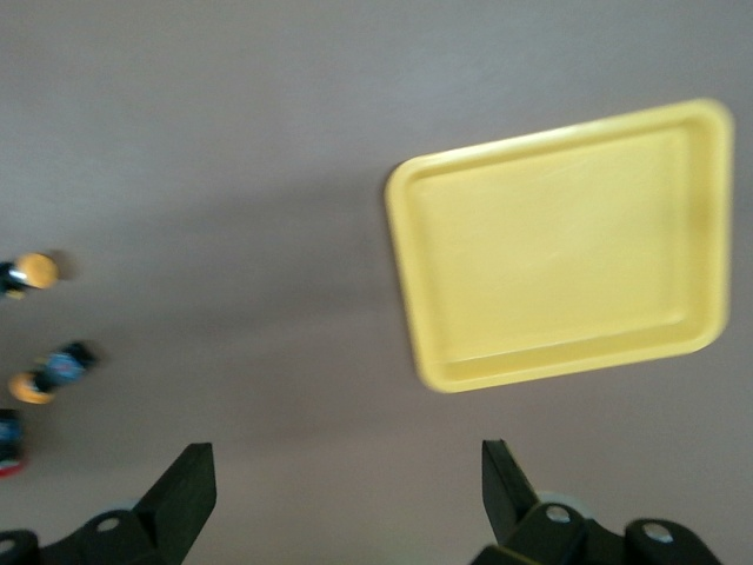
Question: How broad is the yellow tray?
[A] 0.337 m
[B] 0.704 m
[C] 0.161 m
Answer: A

